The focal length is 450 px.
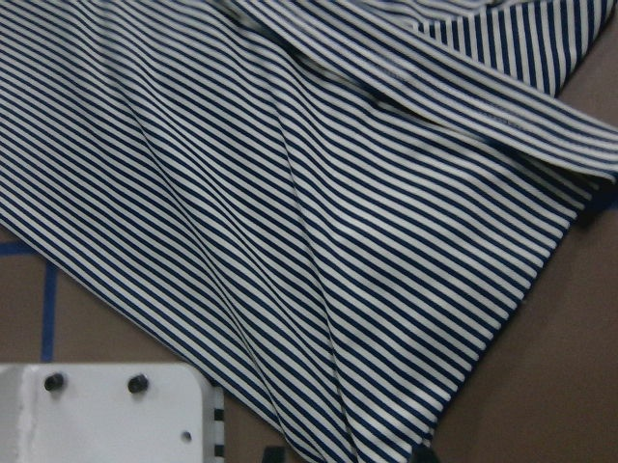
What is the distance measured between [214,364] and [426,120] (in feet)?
0.69

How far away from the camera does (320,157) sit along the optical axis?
299 millimetres

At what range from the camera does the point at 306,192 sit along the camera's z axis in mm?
293

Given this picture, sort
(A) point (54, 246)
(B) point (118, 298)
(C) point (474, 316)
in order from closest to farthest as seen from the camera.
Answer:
(C) point (474, 316)
(B) point (118, 298)
(A) point (54, 246)

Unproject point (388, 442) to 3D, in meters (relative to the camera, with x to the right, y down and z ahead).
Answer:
(0.044, 0.120, 0.253)

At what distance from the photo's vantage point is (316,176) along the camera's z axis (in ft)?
0.97

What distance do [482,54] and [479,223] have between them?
4.31 inches

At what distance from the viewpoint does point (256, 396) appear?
28.2cm

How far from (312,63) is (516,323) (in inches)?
8.49

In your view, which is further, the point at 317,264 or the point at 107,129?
the point at 107,129

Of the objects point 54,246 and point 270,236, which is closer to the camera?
point 270,236

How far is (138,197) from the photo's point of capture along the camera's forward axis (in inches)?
13.22

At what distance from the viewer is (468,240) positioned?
0.27 m

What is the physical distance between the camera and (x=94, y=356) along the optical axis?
32.0cm

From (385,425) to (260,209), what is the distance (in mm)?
157

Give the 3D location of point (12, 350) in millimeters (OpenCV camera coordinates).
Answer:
(-226, 92, 337)

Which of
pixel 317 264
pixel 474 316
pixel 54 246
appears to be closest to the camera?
pixel 474 316

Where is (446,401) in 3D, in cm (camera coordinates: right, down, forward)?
(7.8, 9.9, 25.7)

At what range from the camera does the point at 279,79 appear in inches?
12.22

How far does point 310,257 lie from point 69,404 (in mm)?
191

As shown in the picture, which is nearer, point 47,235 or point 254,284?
point 254,284

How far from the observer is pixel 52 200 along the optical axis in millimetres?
352

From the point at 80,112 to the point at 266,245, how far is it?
0.20 m
